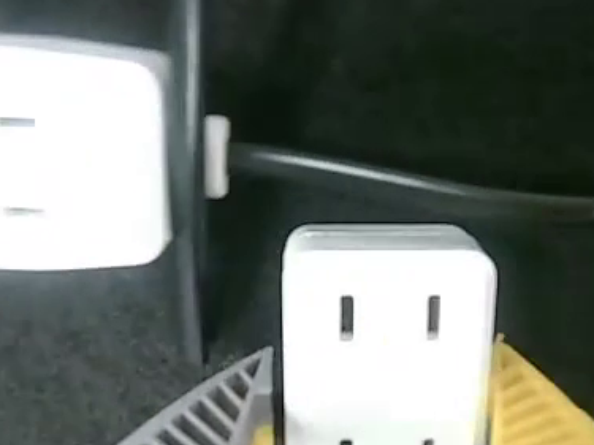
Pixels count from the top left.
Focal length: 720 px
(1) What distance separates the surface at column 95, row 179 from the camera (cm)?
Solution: 9.8 centimetres.
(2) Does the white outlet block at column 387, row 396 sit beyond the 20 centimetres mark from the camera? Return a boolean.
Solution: false
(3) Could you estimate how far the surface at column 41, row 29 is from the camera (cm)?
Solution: Looks like 11.1 centimetres.
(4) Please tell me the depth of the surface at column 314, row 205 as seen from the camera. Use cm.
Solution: The depth is 11.7 centimetres.
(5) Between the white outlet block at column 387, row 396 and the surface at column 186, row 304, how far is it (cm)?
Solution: Close to 3.7 centimetres.
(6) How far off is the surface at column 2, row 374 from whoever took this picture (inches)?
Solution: It's roughly 5.1 inches from the lens.
